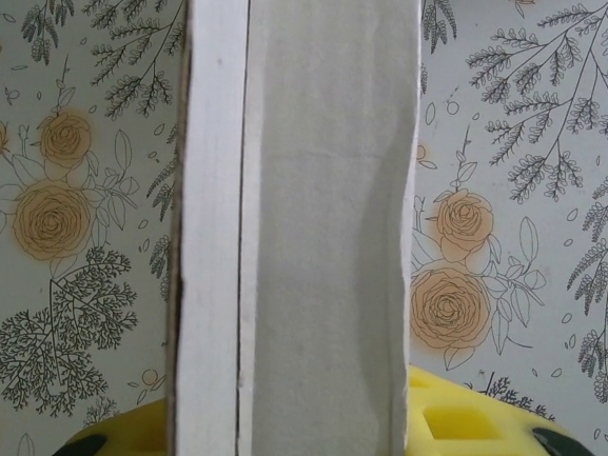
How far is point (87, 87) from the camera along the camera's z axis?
21.1 centimetres

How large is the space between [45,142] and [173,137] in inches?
2.60

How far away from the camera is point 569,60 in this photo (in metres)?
0.198

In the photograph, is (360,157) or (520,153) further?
(520,153)

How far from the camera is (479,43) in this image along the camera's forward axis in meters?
0.202

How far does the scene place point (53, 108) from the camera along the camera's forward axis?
0.210 metres

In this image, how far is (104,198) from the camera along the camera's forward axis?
203 mm

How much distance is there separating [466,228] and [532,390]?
0.078 m

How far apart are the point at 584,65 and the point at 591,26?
0.021m

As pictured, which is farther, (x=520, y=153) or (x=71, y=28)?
(x=71, y=28)

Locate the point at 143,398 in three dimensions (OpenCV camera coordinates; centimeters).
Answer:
(-7.4, 7.9, 18.9)

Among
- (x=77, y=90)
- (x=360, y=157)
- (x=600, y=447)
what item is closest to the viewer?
(x=360, y=157)

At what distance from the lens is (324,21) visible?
6.1 centimetres

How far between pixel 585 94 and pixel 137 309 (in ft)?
0.782

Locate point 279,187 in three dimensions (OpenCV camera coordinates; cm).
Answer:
(-0.3, -0.6, 5.8)

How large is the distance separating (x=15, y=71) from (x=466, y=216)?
0.786 ft

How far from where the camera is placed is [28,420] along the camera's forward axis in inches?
7.49

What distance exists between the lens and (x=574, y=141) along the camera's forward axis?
0.193 m

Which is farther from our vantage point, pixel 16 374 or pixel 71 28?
pixel 71 28

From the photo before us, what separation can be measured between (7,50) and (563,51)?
28.2cm

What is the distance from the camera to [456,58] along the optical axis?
0.202m

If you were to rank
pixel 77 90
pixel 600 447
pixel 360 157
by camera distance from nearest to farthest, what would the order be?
pixel 360 157 < pixel 600 447 < pixel 77 90

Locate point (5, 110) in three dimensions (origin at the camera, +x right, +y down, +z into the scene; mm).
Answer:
(-153, -61, 212)
